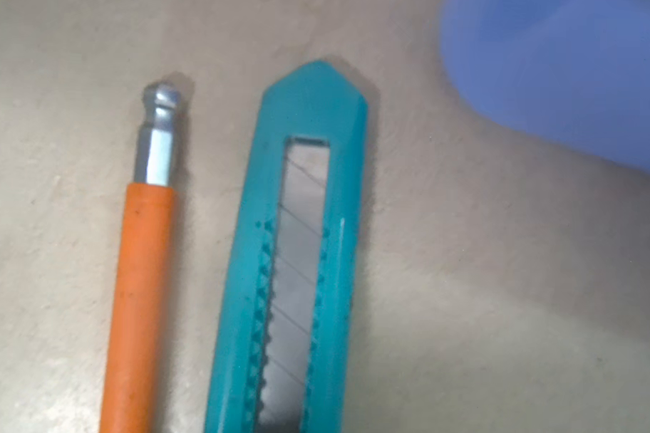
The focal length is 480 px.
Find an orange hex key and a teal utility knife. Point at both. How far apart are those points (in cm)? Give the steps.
Orange hex key: at (140, 332), depth ≈ 10.2 cm
Teal utility knife: at (287, 295), depth ≈ 10.5 cm
Gap across the image ≈ 3.2 cm
Depth gap = 10.5 − 10.2 = 0.3 cm
Distance = √(gap across the image² + depth gap²) = √(3.2² + 0.3²) = 3.2 cm
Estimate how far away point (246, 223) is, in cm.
10.3
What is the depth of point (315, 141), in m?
0.10
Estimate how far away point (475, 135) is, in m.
0.11
